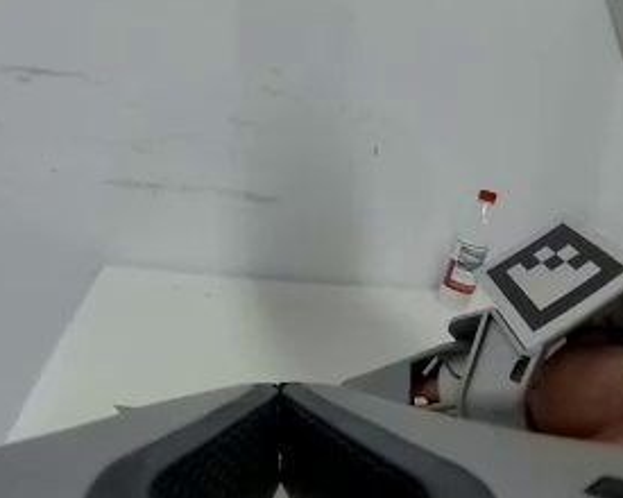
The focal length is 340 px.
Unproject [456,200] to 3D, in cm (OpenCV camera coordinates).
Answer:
(30.6, -9.8, 69.5)

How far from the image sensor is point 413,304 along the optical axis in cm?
63.9

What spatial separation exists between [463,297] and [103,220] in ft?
2.150

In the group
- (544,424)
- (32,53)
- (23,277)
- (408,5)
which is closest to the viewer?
(544,424)

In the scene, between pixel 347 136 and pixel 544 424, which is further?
pixel 347 136

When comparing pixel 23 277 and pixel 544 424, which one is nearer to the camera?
pixel 544 424

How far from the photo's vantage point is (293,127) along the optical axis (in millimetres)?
544

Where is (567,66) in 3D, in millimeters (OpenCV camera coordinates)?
(673, -445, 706)

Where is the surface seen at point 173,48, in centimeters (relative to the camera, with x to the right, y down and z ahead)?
(-21.0, -30.7, 44.4)

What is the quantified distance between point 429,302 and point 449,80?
43.9 cm

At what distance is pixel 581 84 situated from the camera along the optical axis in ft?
2.425

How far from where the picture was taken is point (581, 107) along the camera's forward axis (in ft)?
2.490

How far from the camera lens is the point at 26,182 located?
42.9cm

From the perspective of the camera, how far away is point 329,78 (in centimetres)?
53.6

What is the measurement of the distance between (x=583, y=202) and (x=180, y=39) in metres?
1.093

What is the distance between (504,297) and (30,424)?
0.336 metres

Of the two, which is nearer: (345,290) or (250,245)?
(250,245)

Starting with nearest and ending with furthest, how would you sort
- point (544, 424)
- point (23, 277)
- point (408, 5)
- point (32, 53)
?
point (544, 424) < point (32, 53) < point (23, 277) < point (408, 5)

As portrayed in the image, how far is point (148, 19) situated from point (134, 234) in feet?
1.138

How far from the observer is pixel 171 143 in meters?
0.490

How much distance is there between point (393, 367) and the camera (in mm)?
202

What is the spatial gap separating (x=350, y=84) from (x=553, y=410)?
554 mm

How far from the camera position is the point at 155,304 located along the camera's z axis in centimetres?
43.8
